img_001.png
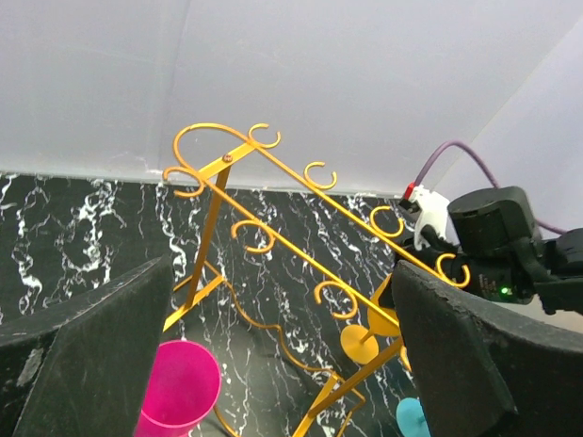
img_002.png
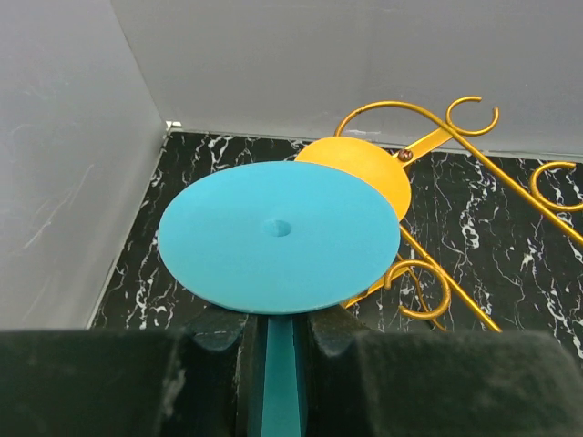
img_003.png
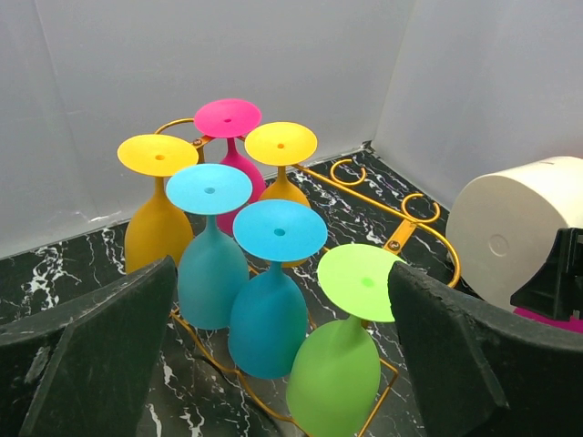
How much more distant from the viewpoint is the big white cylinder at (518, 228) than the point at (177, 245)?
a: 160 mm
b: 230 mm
a: 160 mm

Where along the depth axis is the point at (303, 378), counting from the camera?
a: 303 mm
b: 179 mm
a: 303 mm

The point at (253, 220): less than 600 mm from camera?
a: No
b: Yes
b: Yes

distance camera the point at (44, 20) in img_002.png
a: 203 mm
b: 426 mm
b: 426 mm

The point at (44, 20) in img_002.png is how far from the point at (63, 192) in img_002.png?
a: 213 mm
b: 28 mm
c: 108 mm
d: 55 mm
a: 213 mm

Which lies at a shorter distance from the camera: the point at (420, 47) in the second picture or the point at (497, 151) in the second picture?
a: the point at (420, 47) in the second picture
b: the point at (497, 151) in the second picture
a: the point at (420, 47) in the second picture

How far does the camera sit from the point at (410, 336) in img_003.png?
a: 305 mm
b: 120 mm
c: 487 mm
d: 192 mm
b: 120 mm

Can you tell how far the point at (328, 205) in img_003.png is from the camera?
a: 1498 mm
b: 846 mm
b: 846 mm

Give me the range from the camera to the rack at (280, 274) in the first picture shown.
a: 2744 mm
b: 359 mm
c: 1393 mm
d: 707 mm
d: 707 mm

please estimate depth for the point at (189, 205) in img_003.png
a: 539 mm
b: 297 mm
b: 297 mm

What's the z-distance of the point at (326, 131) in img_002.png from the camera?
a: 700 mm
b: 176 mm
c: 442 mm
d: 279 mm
a: 700 mm

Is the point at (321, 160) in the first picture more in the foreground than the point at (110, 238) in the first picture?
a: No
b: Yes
a: No

